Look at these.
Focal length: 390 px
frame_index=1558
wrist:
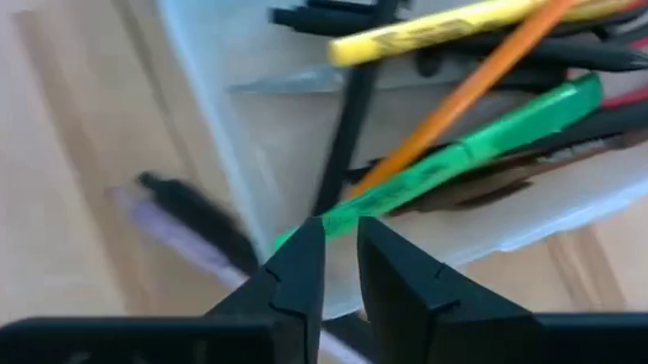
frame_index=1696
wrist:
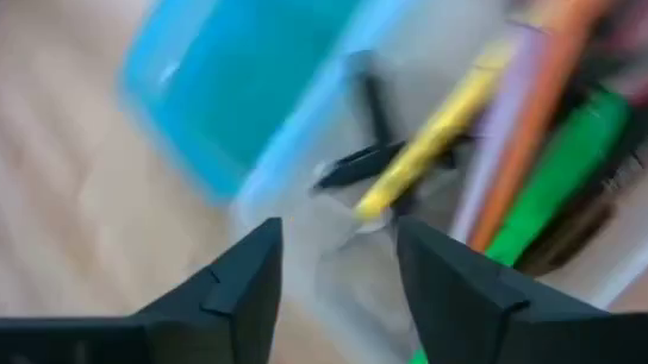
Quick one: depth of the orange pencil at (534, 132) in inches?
5.0 inches
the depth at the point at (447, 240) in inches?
3.5 inches
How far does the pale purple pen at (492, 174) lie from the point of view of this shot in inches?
5.2 inches
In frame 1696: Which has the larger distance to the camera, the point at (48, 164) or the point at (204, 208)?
the point at (48, 164)
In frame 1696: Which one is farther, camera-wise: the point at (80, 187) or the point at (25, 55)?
the point at (25, 55)
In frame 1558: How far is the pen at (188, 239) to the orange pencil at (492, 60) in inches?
5.1 inches
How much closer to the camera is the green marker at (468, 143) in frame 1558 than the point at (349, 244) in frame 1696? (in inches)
2.6 inches
